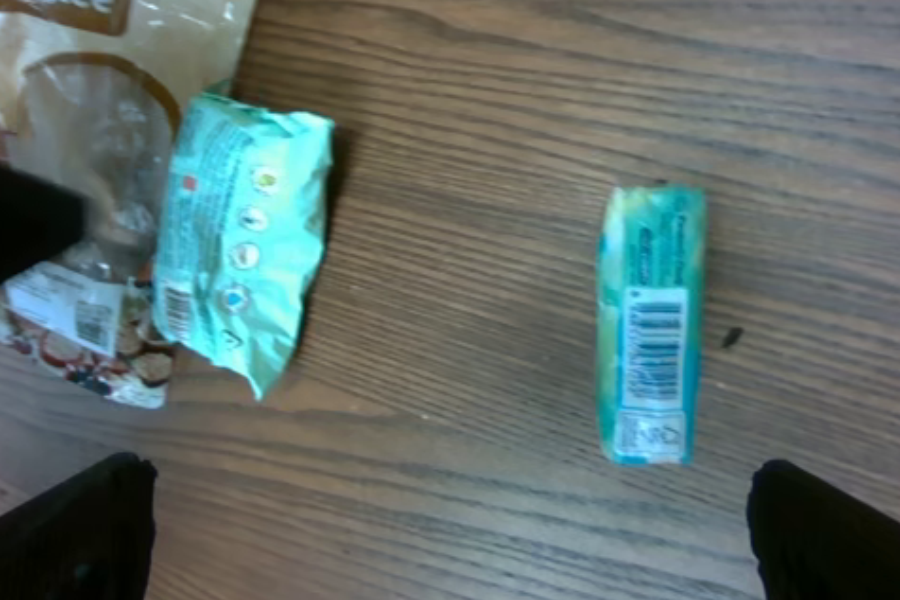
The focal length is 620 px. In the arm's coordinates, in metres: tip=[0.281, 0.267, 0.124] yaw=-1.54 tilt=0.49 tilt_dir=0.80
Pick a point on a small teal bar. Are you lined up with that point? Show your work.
Small teal bar: pixel (651, 322)
Going straight down, the gripper lands at: (597, 334)
Gap right in the picture ≈ 0.021 m
Gap up in the picture ≈ 0.014 m
Picture right, in the arm's axes = (cos(yaw), sin(yaw)) = (cos(-1.54), sin(-1.54)) = (0.031, -1.000)
Picture up, in the arm's axes = (-sin(yaw), cos(yaw)) = (1.000, 0.031)
Move = gap right × picture right + gap up × picture up = 0.021 × (0.031, -1.000) + 0.014 × (1.000, 0.031) = (0.015, -0.021) m
Goal = tip + move = (0.281, 0.267) + (0.015, -0.021) = (0.296, 0.246) m
Length of the move = √(0.015² + (-0.021)²) = 0.026 m
Lined up (within 0.02 m)? 0.026 ≥ 0.02, so no
